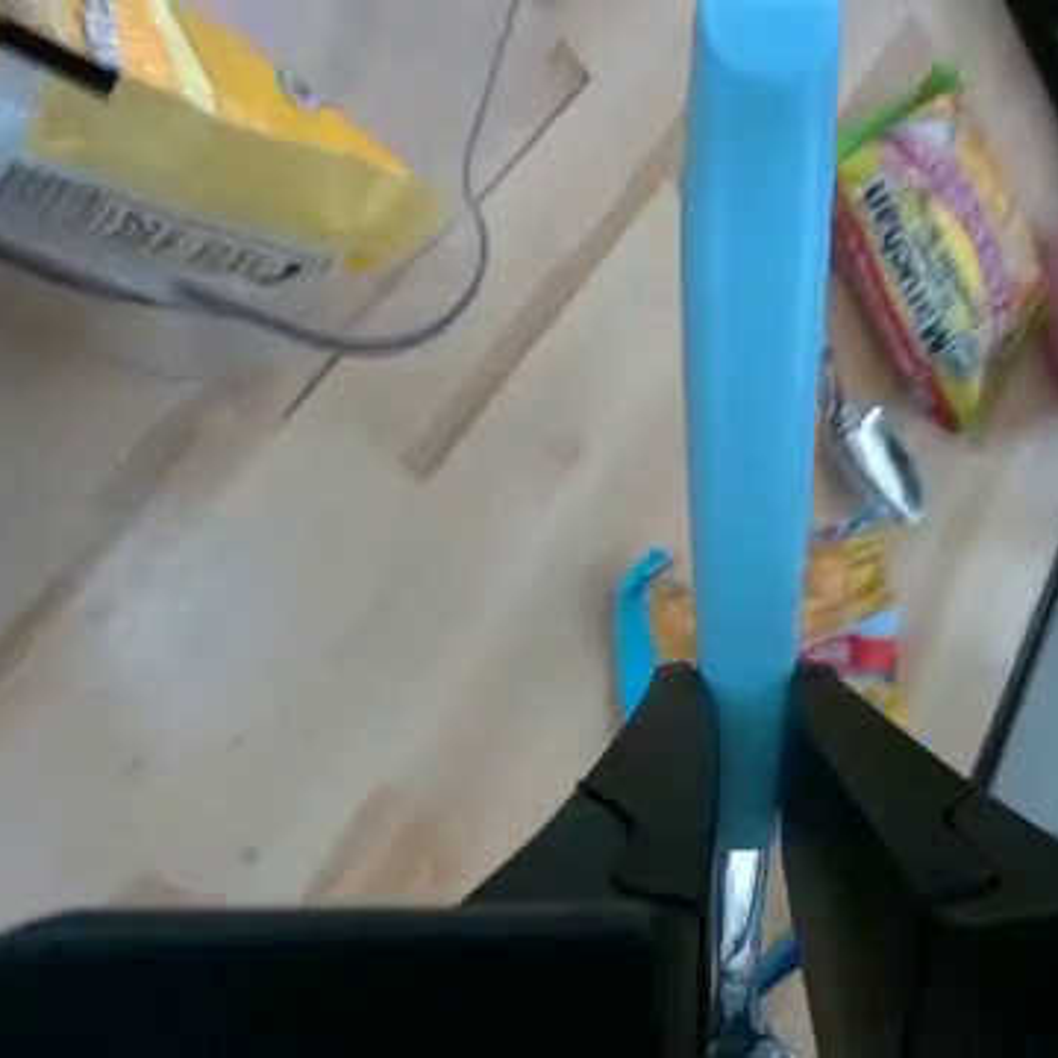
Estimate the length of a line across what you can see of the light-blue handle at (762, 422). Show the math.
Physical span ≈ 1.3 cm
Opposite edges: (688, 419), (811, 424)
Span in pixels = √((811 − 688)² + (424 − 419)²) = 123 px
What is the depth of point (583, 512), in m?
0.333
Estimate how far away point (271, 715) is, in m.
0.263
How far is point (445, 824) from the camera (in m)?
0.296
